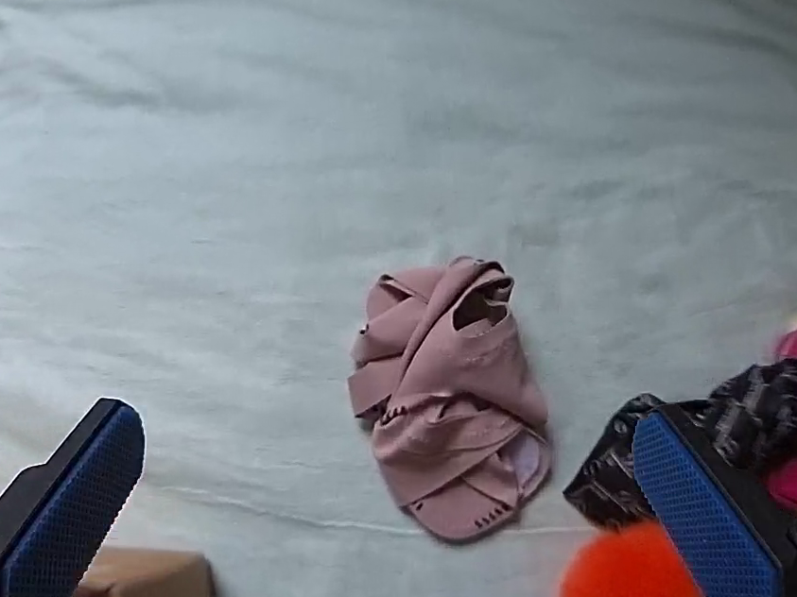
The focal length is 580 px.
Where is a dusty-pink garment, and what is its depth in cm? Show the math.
Pixel: (445, 385)
Opposite edges: (375, 422), (533, 378)
Size in pixels = sqrt((533 - 375)^2 + (422 - 378)^2) = 164 px
Physical size ≈ 6.9 cm
Depth = focal length * physical size / size in pixels = 580 * 6.9 / 164 = 24.4 cm
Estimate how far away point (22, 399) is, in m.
0.25
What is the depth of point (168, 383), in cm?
25.9
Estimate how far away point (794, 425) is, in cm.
19.2
